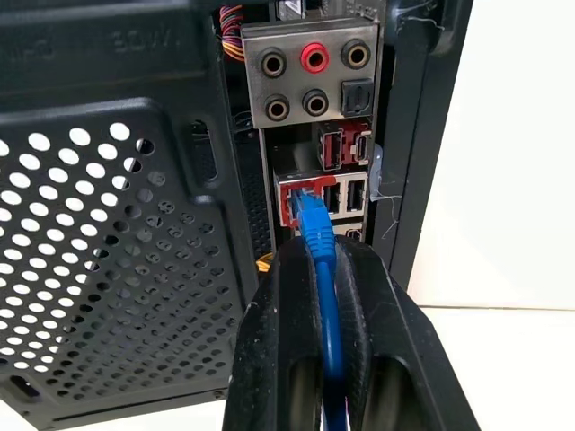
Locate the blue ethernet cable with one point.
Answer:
[327, 313]

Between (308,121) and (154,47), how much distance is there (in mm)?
49

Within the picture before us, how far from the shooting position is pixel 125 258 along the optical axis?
12.5 centimetres

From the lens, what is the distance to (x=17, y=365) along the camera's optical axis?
5.79 inches

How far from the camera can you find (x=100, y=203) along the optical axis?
11.0 centimetres

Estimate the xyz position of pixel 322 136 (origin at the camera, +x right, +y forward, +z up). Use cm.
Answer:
(1.3, 11.7, 2.6)

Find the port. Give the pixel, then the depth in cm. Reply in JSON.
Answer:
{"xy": [289, 199], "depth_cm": 12.7}

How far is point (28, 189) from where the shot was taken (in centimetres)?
10.2

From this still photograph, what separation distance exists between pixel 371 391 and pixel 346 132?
8.1 cm

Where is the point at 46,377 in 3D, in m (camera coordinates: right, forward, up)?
(-0.104, 0.155, -0.072)

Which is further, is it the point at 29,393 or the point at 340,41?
the point at 29,393

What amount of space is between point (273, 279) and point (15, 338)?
0.415ft

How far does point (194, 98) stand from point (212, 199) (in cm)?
3.5

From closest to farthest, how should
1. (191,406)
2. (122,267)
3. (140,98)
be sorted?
(140,98) < (122,267) < (191,406)

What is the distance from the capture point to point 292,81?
0.105 metres

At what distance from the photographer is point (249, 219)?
5.02 inches

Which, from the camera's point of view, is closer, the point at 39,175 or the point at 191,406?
the point at 39,175

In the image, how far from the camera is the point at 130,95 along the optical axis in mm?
91

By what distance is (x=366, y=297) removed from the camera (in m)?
0.065
